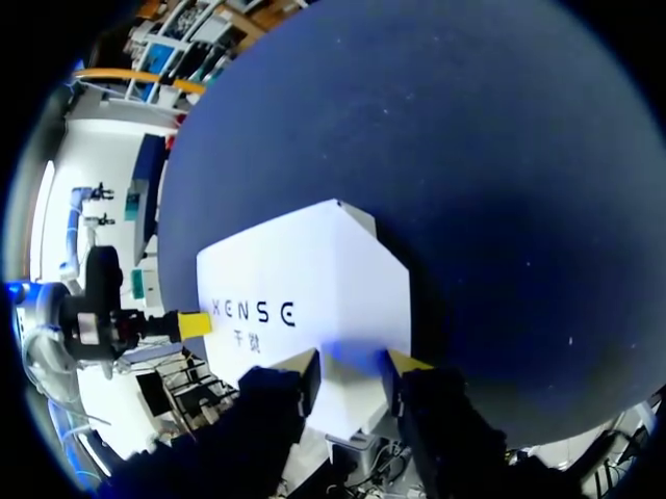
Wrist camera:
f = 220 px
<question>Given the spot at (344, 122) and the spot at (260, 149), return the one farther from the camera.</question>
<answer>spot at (260, 149)</answer>
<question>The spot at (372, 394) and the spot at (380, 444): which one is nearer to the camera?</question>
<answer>spot at (372, 394)</answer>
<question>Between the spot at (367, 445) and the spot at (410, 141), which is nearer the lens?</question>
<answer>spot at (410, 141)</answer>
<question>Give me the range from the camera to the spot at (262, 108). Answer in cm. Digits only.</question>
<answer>21.1</answer>
